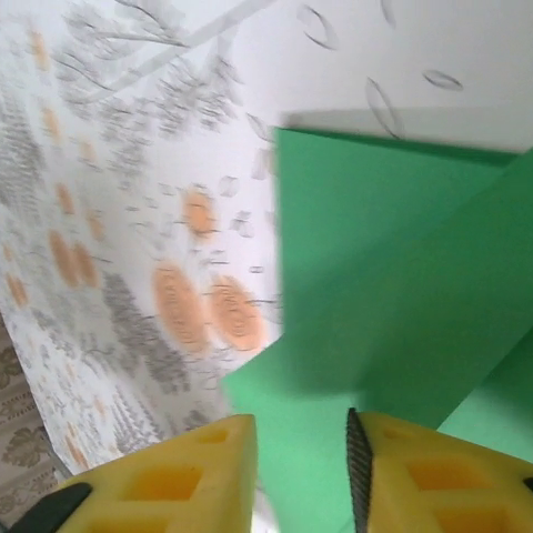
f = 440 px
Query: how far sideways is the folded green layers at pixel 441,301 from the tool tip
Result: Right by 26mm.
